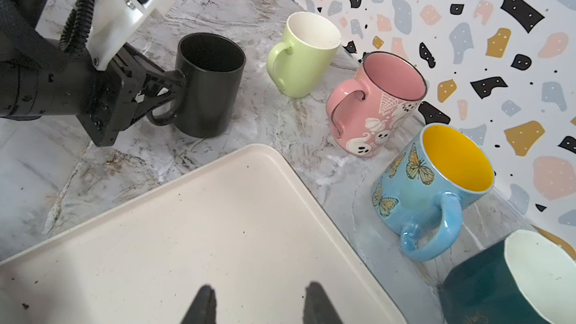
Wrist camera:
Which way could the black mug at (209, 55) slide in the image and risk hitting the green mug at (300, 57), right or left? right
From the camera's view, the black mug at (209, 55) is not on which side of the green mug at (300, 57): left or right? right
